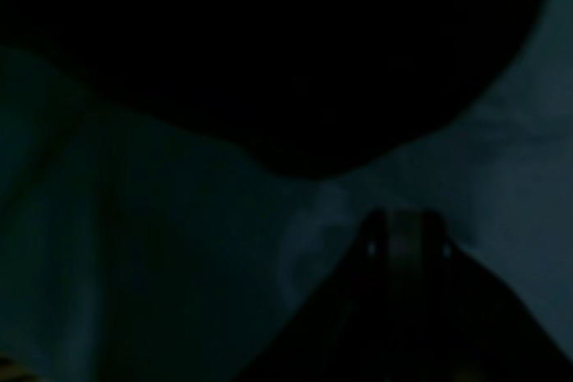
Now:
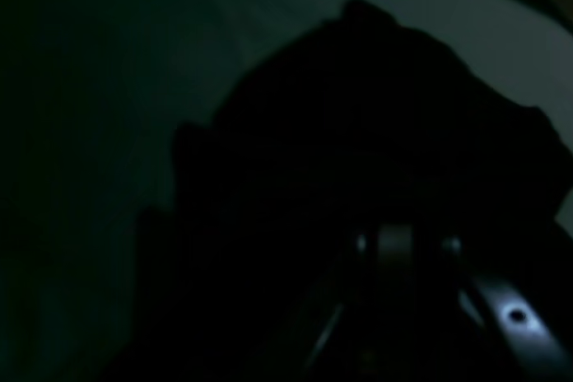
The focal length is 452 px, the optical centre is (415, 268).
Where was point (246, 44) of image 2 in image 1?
out of view
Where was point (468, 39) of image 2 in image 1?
out of view
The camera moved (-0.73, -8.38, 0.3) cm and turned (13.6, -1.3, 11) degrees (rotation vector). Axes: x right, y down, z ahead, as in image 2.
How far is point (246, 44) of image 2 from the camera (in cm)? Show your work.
Match in image 1: out of view, so can't triangulate
Depth ≈ 30.6 cm
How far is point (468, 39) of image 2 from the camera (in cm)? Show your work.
Match in image 1: out of view, so can't triangulate
Depth ≈ 34.8 cm
